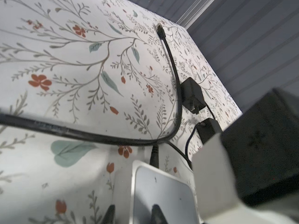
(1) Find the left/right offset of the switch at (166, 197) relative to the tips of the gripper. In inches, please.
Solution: It comes to 1.0 in right.
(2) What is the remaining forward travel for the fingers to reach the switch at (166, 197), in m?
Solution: 0.018 m in the pointing direction.
